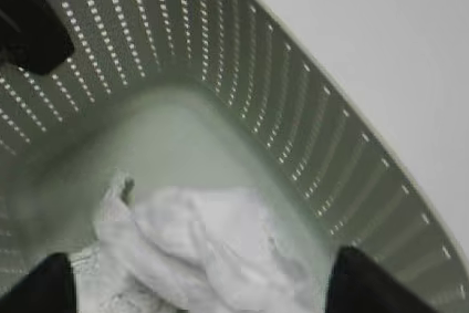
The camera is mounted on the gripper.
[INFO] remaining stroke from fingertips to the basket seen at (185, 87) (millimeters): 230
